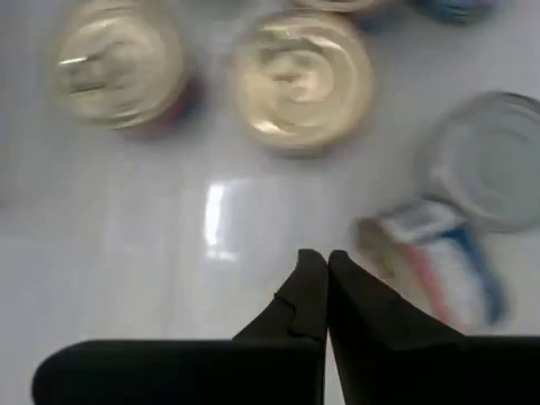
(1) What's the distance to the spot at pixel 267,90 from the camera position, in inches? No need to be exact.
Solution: Maybe 9 inches.
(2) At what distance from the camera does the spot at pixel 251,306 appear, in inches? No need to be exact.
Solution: Looks like 10 inches.
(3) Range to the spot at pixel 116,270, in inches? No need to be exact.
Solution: Roughly 10 inches.
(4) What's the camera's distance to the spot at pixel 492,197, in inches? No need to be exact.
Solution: Approximately 8 inches.
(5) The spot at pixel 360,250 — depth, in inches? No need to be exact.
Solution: Roughly 10 inches from the viewpoint.
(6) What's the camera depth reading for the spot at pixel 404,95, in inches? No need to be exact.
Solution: I'd say 10 inches.
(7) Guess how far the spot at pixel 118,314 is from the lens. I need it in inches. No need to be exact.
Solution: The spot at pixel 118,314 sits about 10 inches away.
